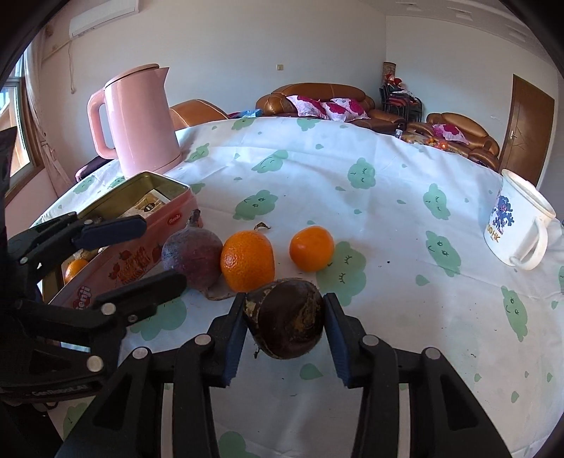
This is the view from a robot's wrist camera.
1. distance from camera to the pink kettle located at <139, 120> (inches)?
10.9 inches
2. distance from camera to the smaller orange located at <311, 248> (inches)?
6.3 inches
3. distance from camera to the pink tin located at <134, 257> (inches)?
6.4 inches
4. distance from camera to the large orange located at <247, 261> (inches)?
5.5 inches
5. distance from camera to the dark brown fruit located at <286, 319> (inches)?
3.7 inches
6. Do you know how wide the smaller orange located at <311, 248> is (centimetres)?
3.6 centimetres
